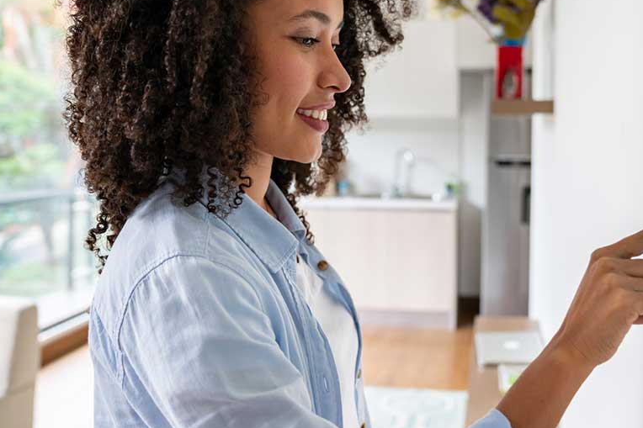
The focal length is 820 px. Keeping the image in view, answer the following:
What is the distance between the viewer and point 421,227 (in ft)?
18.5

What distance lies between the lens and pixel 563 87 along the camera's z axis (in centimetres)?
211

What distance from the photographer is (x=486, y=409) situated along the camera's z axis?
2.08m

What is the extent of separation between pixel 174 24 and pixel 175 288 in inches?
11.2

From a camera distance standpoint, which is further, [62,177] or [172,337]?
[62,177]

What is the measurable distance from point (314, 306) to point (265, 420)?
36 cm

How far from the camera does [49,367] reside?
4.71 m

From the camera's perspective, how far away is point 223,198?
90 centimetres

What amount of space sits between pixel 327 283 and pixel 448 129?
5.33 metres

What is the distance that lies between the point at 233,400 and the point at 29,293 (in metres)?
5.10

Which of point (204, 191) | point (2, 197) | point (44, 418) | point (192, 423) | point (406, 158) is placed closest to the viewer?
point (192, 423)

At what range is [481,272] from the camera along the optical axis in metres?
6.02

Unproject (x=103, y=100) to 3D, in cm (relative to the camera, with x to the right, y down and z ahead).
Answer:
(-24, -13, 91)

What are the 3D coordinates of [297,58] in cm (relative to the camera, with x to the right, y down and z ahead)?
(-3, -18, 93)

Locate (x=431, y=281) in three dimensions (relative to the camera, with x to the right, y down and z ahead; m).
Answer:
(0.76, 0.46, 5.64)

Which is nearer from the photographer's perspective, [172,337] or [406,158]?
[172,337]

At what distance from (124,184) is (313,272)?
0.99ft

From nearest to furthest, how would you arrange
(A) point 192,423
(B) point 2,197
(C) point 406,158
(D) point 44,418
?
(A) point 192,423, (D) point 44,418, (B) point 2,197, (C) point 406,158

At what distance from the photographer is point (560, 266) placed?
7.01 feet

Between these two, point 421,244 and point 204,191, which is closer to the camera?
point 204,191

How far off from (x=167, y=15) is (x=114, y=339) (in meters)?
0.35

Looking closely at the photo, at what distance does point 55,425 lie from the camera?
3827 millimetres

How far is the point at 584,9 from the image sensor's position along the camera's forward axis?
1.63 metres
